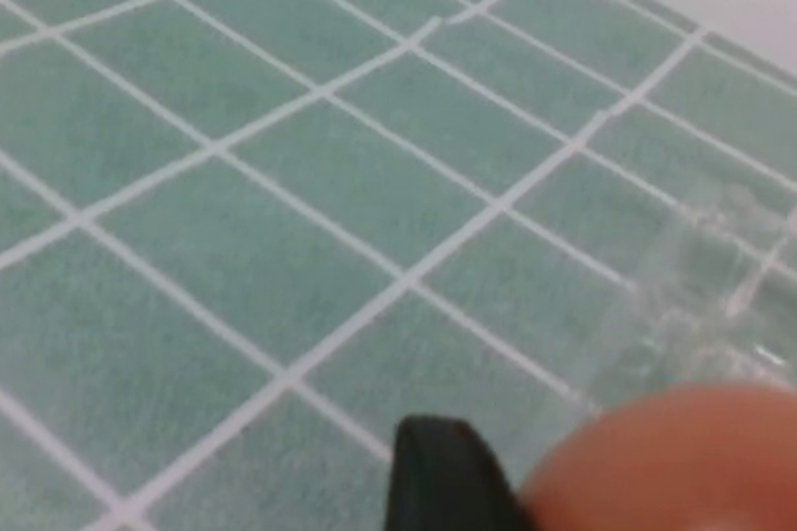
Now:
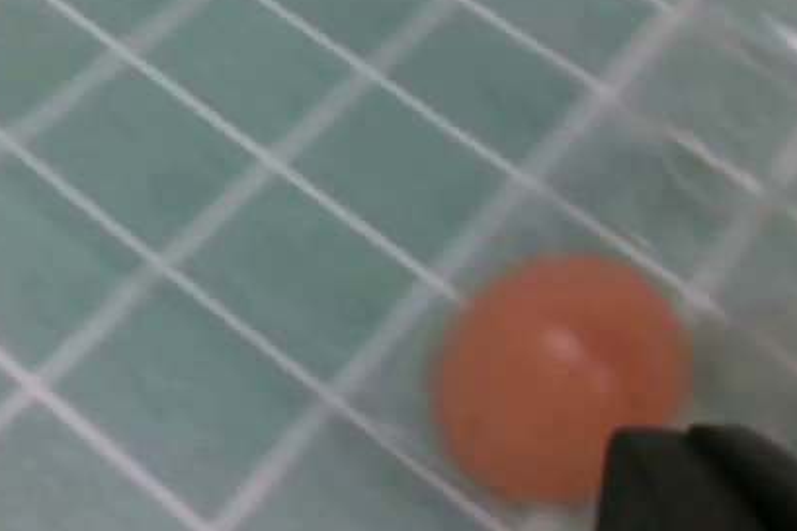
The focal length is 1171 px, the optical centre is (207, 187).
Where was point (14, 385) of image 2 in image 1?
out of view
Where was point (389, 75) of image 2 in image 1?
[427, 283]
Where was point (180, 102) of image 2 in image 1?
[152, 284]
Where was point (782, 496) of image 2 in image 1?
on the gripper
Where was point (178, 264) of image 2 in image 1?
[145, 504]
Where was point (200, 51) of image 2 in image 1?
[179, 227]
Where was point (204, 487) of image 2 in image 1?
out of view
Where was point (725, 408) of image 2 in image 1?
out of view
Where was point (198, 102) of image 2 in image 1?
[176, 287]
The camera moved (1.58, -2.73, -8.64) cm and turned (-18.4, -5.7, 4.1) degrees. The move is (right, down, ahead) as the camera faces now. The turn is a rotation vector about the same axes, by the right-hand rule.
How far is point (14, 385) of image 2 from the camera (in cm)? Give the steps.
In image 1: out of view, so can't triangulate
Depth ~ 24.0 cm
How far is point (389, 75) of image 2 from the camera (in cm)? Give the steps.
In image 1: (427, 283)
Lens distortion: small
With the camera's turn undone = (427, 283) rotated by (18.4, 5.7, -4.1) degrees = (552, -123)
Shift in y = -123 - 75 = -198 px
Pixels from centre = -123 - 187 = -310 px
Depth = (focal length * move down - pixels from centre * move ahead) / shift = (1171 * (-2.73) - (-310) * (-8.64)) / (-198) = (-3196.83 - 2678.4) / (-198) = -5875.23 / (-198) = 29.7 cm
